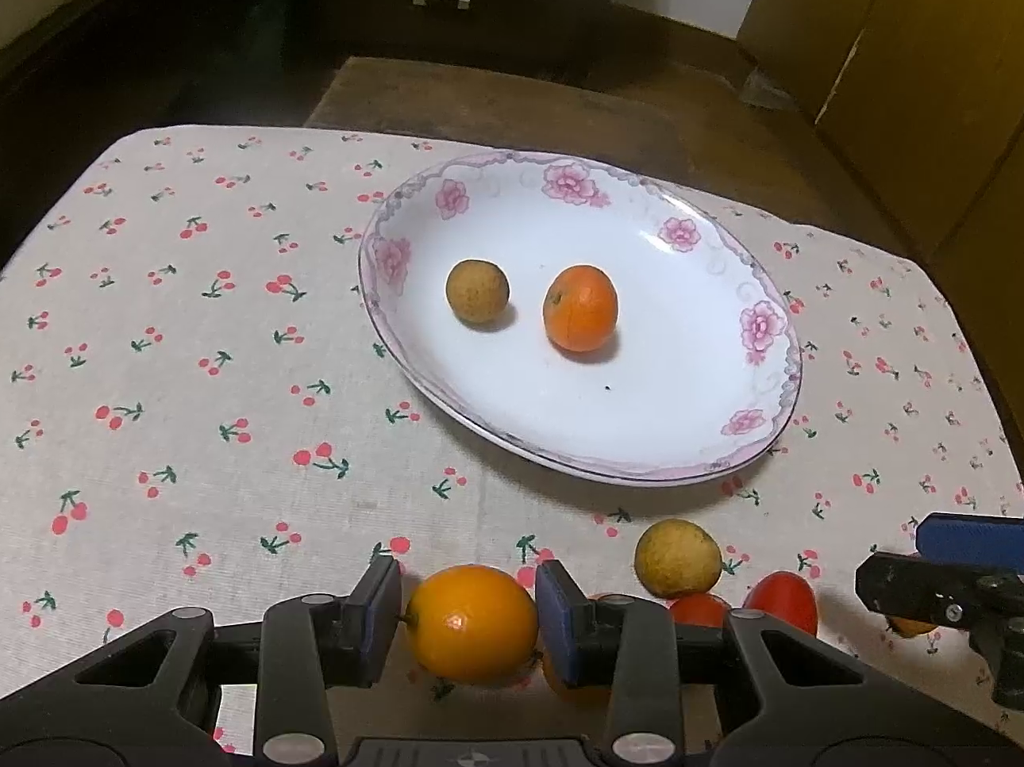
Q1. How much is the width of the brown round fruit at (476, 289) in m? Just the number.
A1. 0.026

Q2. between the yellowish round fruit at (679, 557) and the brown round fruit at (476, 289) which is further from camera
A2. brown round fruit

Q3. I'd like the distance from the camera to the tangerine. Answer in m. Just the number.
A3. 0.222

Q4. How far back from the lens is the cream tablecloth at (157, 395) in m? Just the number.
A4. 0.205

Q5. How far is the yellowish round fruit at (679, 557) from the tangerine at (579, 309) in m? Just the number.
A5. 0.100

Q6. Depth to the white oval plate, please. Answer in m. Just the number.
A6. 0.213

